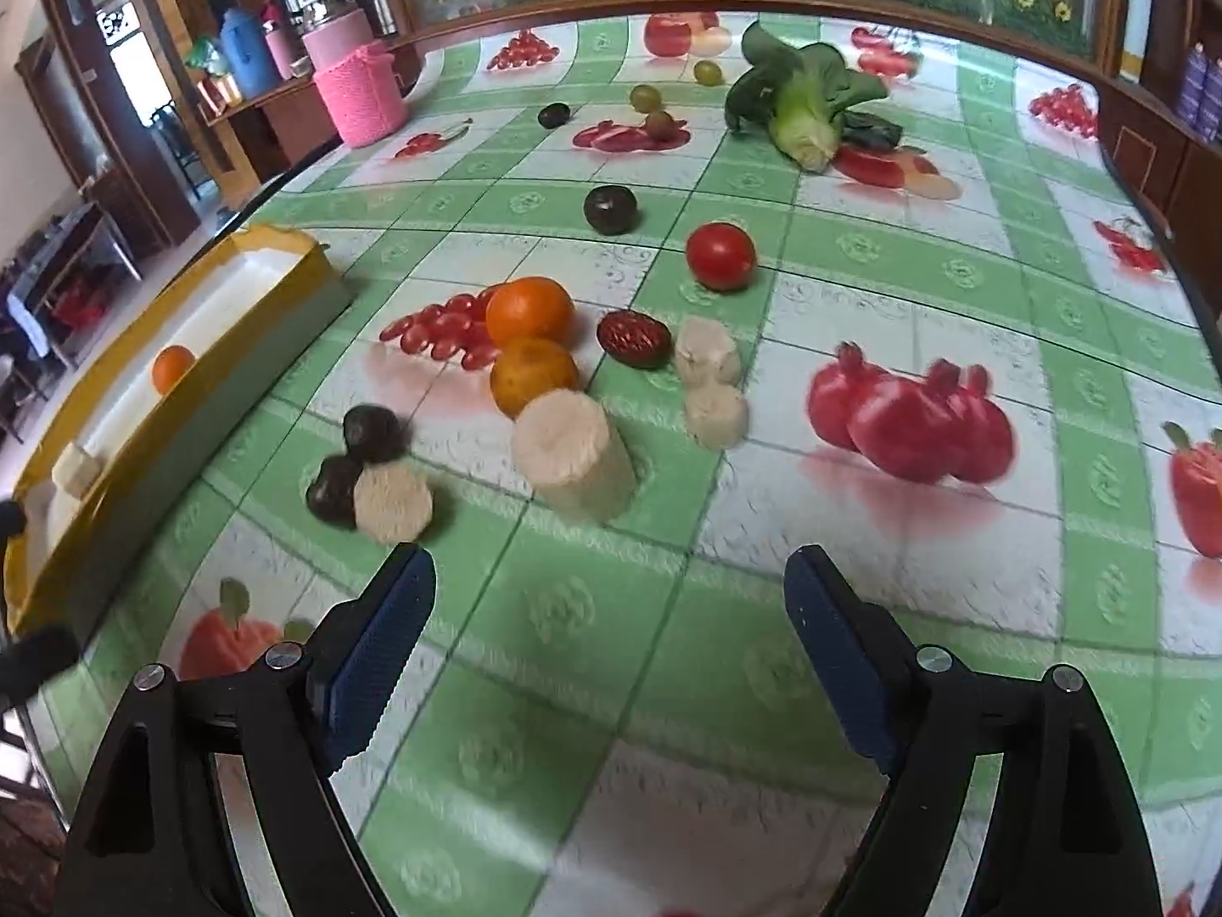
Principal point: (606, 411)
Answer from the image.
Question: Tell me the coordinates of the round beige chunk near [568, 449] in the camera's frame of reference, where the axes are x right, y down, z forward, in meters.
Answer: (-0.011, 0.012, 0.155)

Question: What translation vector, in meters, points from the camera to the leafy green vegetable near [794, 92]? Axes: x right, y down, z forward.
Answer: (0.119, -0.198, 0.268)

